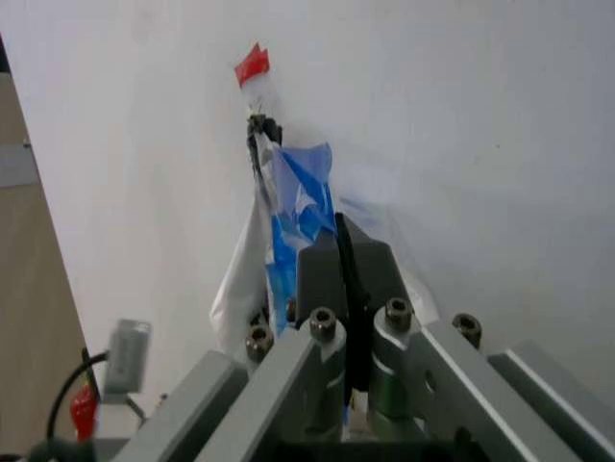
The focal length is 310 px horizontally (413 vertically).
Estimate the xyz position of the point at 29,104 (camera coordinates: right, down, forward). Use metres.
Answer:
(-0.770, -0.276, 0.865)

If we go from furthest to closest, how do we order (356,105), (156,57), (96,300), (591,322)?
(96,300) → (156,57) → (356,105) → (591,322)

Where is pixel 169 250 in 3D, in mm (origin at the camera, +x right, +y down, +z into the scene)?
(-254, 22, 590)

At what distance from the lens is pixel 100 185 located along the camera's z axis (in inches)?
27.72

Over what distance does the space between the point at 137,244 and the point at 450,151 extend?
0.604 metres

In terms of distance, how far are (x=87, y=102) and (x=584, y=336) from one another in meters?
0.878

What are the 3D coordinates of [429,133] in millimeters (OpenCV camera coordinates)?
(128, -78, 315)

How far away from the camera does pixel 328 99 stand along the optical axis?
0.372 m

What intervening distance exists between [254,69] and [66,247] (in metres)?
0.755

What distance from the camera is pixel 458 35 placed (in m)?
0.290

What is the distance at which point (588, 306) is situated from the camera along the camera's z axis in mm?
262

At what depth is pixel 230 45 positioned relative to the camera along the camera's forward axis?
44.3 cm

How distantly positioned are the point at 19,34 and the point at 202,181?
2.484 ft

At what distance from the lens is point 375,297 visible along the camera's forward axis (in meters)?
0.098

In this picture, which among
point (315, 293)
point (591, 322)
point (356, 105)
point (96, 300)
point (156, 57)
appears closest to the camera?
point (315, 293)

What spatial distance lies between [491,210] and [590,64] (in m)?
0.109

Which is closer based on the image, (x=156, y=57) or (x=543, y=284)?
(x=543, y=284)

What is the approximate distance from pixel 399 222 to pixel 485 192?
0.285 feet

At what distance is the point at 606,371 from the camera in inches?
10.24

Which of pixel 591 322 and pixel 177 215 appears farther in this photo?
pixel 177 215

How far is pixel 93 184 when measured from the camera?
72.0cm

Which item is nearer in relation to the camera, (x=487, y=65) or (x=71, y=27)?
(x=487, y=65)

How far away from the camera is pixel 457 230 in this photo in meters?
0.311
